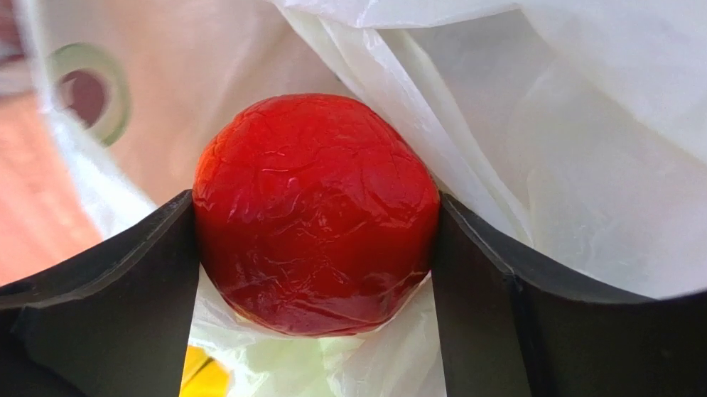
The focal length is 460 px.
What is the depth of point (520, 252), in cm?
9.3
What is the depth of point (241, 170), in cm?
12.1
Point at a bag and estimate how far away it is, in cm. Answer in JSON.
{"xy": [590, 152], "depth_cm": 19.1}
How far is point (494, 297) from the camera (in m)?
0.086
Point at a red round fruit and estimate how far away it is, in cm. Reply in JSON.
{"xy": [317, 196], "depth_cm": 11.6}
